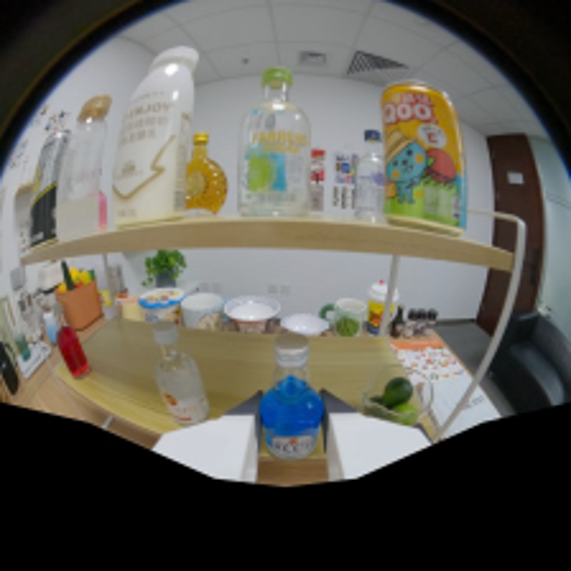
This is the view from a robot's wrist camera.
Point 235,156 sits 1.7m from the camera.
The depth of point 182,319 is 0.6m.
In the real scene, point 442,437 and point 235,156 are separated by 2.1m, point to point.
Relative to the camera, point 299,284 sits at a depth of 2.0m.
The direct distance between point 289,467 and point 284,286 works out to 1.8m.
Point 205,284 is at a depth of 2.1m.
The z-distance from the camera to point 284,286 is 2.1m.
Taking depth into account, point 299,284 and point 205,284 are 0.9m apart.
